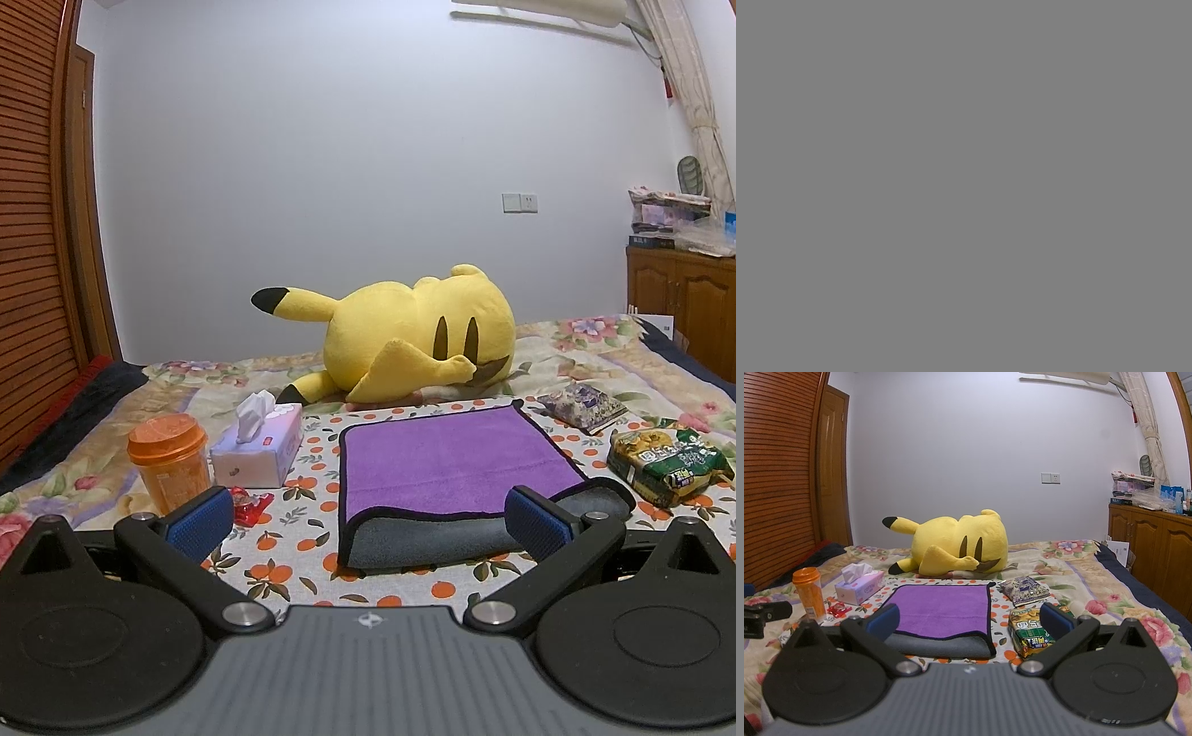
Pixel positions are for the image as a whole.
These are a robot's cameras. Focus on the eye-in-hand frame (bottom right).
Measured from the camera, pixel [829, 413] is 1.4 m away.
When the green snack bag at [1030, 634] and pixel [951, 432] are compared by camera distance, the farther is pixel [951, 432].
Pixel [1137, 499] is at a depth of 1.2 m.
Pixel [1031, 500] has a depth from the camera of 1.8 m.
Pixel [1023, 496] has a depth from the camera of 1.8 m.
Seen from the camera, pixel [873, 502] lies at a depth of 1.9 m.
